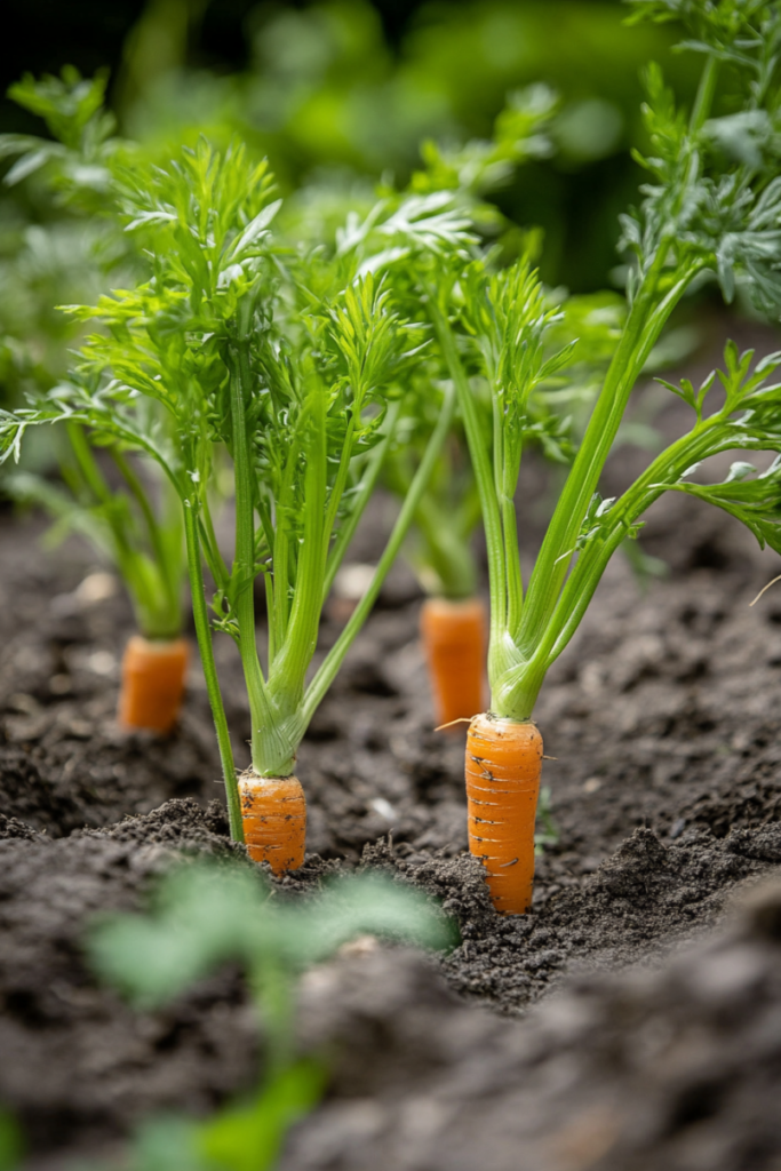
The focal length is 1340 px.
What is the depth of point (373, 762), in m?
0.80
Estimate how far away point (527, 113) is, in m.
0.75
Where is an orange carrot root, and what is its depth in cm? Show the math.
Location: (503, 805)
Endpoints: (496, 718), (508, 913)
Apparent size = √((508 - 496)² + (913 - 718)²) = 195 px
Actual size ≈ 8.5 cm
Depth = focal length · actual size / apparent size = 1340 · 8.5 / 195 = 58.4 cm
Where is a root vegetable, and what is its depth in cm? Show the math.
Location: (273, 820)
Endpoints: (263, 777), (285, 870)
Apparent size = √((285 - 263)² + (870 - 777)²) = 96 px
Actual size ≈ 4.1 cm
Depth = focal length · actual size / apparent size = 1340 · 4.1 / 96 = 57.2 cm
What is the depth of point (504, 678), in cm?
57.9
